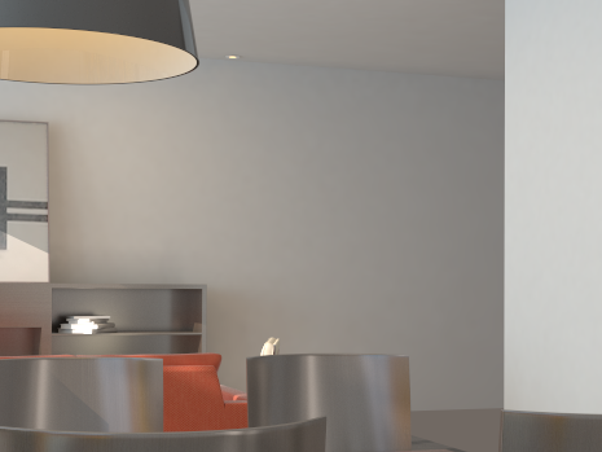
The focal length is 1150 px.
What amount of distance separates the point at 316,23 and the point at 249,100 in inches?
64.9

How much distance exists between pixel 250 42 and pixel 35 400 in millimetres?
6775

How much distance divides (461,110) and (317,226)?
72.2 inches

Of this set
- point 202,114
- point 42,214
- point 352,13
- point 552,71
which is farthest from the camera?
point 202,114

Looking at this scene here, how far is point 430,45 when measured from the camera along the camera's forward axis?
954 cm

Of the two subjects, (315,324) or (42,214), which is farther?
(315,324)

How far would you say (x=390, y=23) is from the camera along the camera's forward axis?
8755 mm

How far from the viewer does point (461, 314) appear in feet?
35.6

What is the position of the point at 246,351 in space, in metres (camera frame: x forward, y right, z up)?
(10.14, -0.48, -1.11)

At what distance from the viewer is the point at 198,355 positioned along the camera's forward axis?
512 cm

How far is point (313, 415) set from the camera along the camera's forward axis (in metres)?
3.20

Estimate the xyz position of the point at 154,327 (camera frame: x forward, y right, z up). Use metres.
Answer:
(9.72, -1.24, -0.86)

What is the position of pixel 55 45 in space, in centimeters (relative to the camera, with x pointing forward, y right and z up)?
(254, -54, 40)

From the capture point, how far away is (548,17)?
263 inches

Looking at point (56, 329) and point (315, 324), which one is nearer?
point (56, 329)

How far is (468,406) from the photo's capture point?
10.8 m

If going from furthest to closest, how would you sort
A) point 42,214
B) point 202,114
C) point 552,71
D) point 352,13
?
point 202,114 → point 42,214 → point 352,13 → point 552,71

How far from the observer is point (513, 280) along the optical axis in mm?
6983

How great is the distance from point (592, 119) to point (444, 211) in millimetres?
4636

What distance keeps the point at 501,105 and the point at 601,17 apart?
16.1 feet

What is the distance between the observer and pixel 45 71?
2542 millimetres

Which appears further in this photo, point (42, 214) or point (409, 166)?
point (409, 166)

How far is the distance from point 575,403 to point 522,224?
3.83ft
